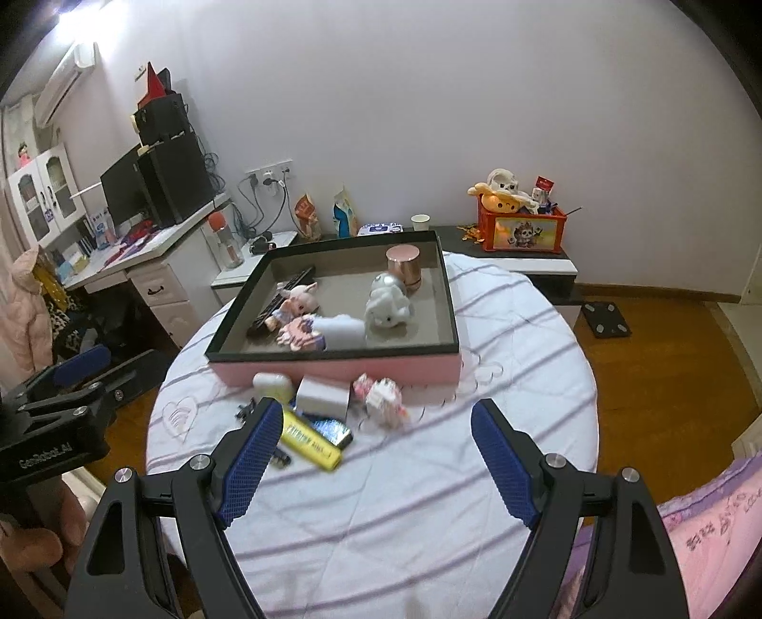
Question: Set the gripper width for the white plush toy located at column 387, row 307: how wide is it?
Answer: Around 0.051 metres

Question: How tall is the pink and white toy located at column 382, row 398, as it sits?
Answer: Around 0.036 metres

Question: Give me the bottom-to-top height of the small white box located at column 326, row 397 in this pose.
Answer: Around 0.036 metres

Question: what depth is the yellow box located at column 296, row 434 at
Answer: Around 0.263 metres

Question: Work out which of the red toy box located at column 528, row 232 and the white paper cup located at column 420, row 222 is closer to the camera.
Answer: The red toy box

